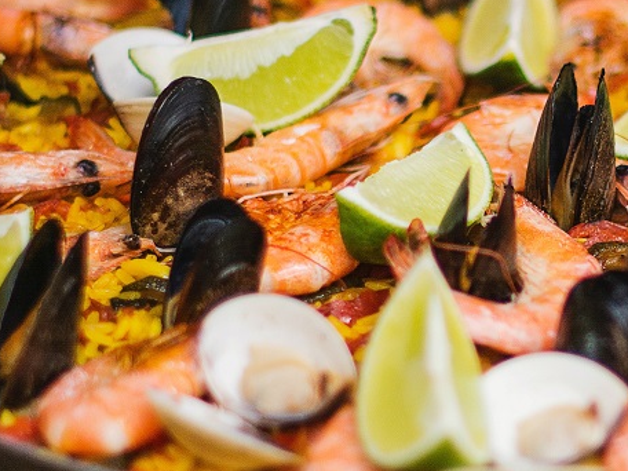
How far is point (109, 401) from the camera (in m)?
0.57
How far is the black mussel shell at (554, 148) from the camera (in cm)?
62.6
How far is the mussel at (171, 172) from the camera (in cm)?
61.9
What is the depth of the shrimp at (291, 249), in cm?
61.9
